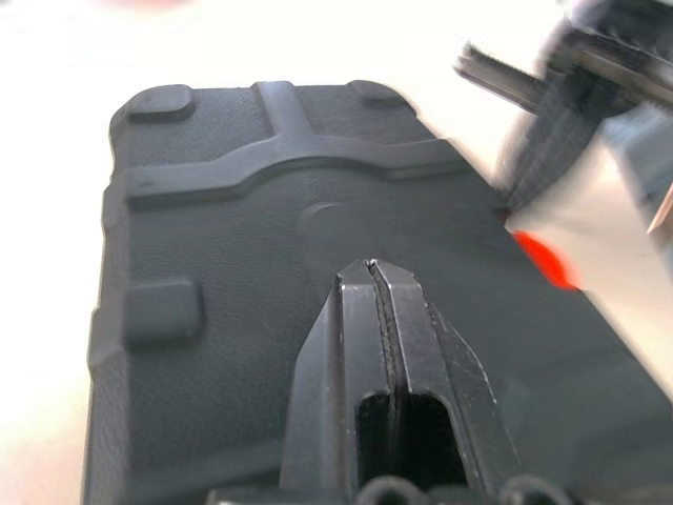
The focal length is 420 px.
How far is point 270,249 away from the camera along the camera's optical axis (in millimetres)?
117

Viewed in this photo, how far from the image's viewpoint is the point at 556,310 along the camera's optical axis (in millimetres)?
122

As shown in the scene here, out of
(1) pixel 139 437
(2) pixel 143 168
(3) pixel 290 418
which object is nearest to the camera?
(3) pixel 290 418

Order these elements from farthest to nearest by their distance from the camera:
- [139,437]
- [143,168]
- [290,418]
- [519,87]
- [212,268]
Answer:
[519,87], [143,168], [212,268], [139,437], [290,418]

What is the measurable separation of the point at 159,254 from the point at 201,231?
0.01 metres

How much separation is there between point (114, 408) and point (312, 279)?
0.05 metres

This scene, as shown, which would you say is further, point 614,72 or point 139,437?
point 614,72

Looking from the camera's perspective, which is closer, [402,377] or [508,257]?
[402,377]

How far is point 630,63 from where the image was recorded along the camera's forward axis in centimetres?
14.2

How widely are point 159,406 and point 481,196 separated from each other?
0.13 metres

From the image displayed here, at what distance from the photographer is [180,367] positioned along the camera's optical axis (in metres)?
0.10

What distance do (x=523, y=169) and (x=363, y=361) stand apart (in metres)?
0.13

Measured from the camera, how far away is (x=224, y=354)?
9.8 centimetres

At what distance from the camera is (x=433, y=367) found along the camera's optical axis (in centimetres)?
6.1

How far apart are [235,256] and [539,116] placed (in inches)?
4.89

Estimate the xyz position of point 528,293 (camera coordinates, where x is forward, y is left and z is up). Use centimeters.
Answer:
(12.5, -5.8, -1.2)

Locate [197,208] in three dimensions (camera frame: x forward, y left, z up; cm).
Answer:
(12.6, 4.3, 1.4)

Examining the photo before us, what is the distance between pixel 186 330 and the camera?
101 millimetres

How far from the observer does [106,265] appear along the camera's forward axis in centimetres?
11.7

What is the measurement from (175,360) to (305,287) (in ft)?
0.12

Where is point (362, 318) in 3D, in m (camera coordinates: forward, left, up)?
(0.067, -0.004, -0.010)

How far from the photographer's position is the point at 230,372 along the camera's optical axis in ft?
0.31
